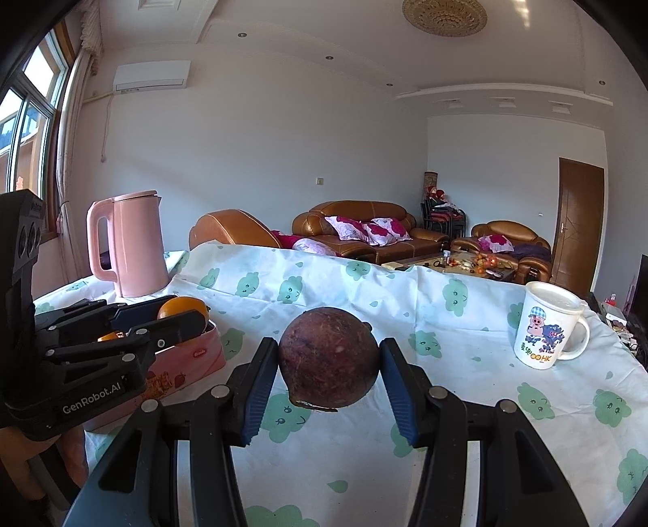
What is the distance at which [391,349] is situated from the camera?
0.098 metres

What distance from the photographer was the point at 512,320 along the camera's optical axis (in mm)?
314

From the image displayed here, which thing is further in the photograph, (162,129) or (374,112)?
(374,112)

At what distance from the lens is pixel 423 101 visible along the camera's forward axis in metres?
3.223

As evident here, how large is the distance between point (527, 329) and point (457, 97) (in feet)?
13.982

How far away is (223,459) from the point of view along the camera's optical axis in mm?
45

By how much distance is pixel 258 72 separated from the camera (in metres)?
2.019

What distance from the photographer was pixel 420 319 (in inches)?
14.49

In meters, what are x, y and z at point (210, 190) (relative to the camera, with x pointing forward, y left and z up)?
(2.195, 1.172, 0.889)

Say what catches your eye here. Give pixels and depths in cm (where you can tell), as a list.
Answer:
- dark purple-brown round fruit (328, 361): 9.5 cm
- white cartoon mug (545, 330)

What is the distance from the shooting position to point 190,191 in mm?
2064

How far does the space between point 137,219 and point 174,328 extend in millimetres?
416

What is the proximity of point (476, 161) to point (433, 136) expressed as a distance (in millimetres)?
1047

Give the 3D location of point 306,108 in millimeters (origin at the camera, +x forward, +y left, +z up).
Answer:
(2533, 258, 2093)

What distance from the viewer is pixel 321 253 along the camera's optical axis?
1.536 m

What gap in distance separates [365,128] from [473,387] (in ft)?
12.345

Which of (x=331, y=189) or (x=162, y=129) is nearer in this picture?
(x=162, y=129)

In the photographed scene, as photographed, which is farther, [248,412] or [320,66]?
[320,66]
